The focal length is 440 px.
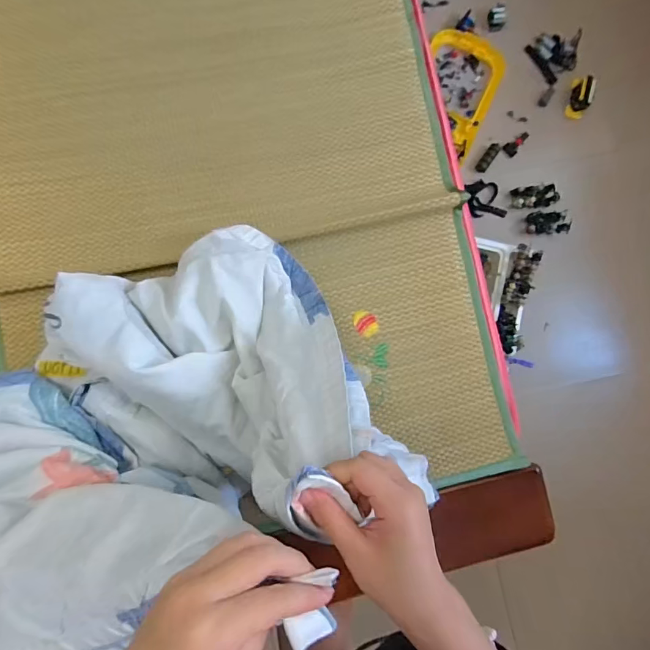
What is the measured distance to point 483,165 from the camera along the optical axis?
117.3 centimetres

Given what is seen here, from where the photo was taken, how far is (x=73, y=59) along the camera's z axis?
68.7cm

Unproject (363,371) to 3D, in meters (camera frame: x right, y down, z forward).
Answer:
(0.059, 0.072, 0.678)

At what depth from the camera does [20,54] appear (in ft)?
2.189

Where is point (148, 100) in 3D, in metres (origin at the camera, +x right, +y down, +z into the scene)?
(-0.283, -0.360, 0.701)

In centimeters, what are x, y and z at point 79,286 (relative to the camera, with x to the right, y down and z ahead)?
(-30.6, -4.8, 54.5)

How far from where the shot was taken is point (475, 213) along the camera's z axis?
1137 millimetres

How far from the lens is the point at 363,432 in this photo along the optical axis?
395 millimetres

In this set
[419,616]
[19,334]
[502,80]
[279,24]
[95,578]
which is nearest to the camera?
[419,616]

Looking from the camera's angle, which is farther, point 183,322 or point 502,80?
point 502,80

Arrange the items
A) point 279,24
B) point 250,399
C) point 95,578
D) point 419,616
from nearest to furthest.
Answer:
point 419,616
point 95,578
point 250,399
point 279,24

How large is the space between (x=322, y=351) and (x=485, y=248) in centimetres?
80.3

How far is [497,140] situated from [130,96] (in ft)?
2.984

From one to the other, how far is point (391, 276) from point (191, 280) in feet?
0.991

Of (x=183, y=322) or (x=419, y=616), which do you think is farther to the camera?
(x=183, y=322)

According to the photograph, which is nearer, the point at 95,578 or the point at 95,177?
the point at 95,578

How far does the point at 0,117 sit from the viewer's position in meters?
0.655

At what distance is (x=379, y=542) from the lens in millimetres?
269

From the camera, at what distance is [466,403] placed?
0.674 metres

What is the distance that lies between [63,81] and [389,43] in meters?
0.516

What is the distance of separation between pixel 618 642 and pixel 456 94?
1797 mm

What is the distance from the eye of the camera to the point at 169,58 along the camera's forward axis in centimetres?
71.5

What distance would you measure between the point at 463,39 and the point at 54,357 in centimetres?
121.5
